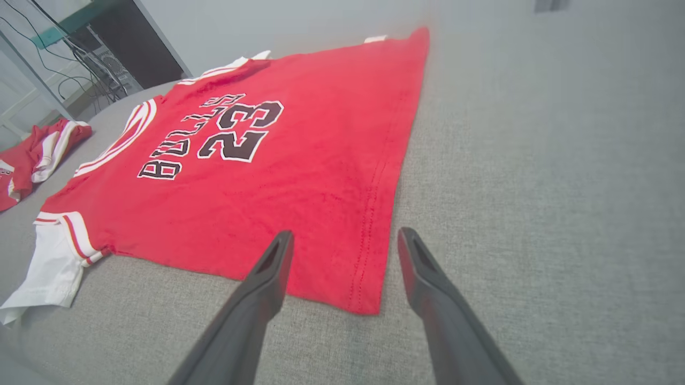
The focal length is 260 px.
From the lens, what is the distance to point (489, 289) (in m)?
0.142

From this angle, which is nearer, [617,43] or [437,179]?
[437,179]

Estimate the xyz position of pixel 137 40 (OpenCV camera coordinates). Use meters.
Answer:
(-1.021, -0.864, 1.272)

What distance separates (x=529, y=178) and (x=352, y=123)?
0.465ft

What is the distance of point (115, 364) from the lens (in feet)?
0.632

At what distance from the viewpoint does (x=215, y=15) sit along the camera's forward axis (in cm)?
69.0

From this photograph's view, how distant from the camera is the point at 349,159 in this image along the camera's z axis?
0.209 meters

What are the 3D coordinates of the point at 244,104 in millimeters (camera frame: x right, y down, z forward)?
(-119, -133, 318)

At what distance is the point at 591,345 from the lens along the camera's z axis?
0.118 m

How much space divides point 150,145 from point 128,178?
0.057m

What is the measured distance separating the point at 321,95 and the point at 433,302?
259 millimetres

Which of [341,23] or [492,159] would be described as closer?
[492,159]

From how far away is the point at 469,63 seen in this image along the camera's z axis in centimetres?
25.3

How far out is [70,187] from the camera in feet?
1.040

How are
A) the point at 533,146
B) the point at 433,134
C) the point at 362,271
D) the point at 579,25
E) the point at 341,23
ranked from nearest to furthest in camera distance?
the point at 362,271, the point at 533,146, the point at 433,134, the point at 579,25, the point at 341,23

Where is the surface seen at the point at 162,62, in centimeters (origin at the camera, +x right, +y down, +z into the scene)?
(-99.4, -83.8, 143.0)

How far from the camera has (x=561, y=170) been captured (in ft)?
0.541

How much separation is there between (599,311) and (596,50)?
241 millimetres

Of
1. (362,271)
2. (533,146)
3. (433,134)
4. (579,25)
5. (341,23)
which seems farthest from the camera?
(341,23)

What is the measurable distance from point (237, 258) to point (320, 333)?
82mm

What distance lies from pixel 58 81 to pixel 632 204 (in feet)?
8.444

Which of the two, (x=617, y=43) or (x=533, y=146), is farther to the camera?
(x=617, y=43)

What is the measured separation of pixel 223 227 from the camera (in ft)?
0.687
